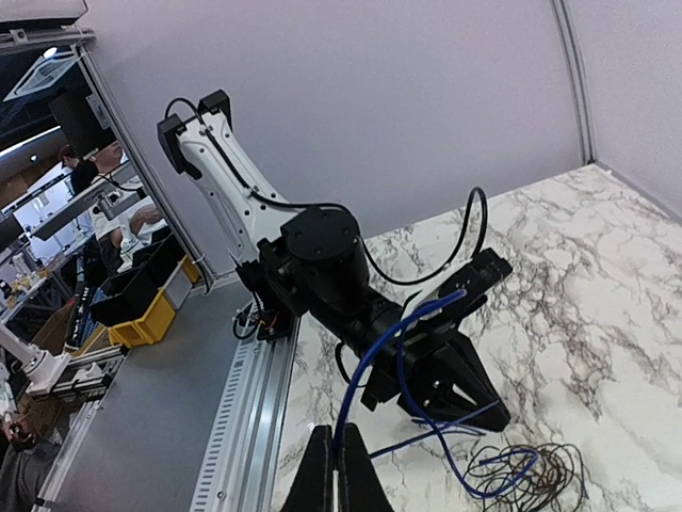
Say the depth of the spot at 37,339.
A: 368.3 cm B: 208.4 cm
B
how far between the spot at 37,339 and the spot at 333,276
A: 182.5 cm B: 291.2 cm C: 464.7 cm
B
Can you tell how far the spot at 540,385 is from the camera?
A: 70.1 cm B: 36.1 cm C: 136.2 cm
B
depth of the spot at 33,219
A: 306.9 cm B: 149.2 cm C: 72.5 cm D: 35.2 cm
A
